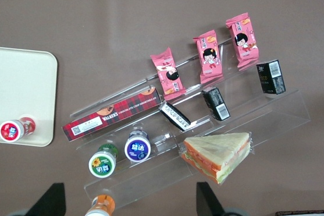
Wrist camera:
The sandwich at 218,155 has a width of 4.9 inches.
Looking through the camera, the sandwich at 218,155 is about 16.1 inches away.
